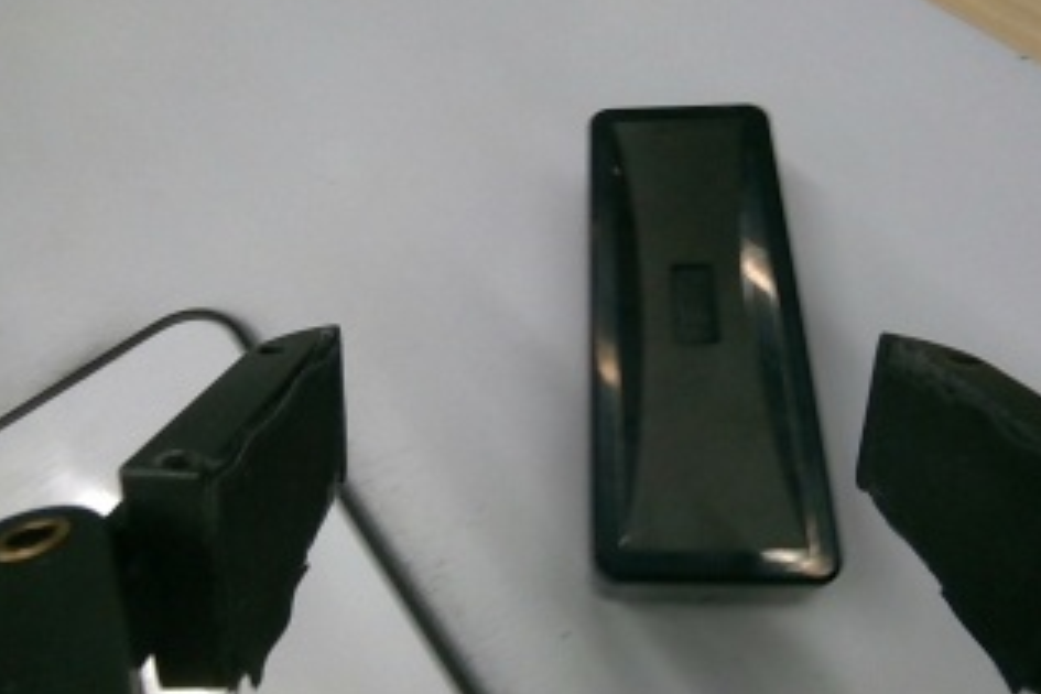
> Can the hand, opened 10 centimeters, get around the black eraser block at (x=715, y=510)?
yes
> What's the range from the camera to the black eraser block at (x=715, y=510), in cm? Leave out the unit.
14.6
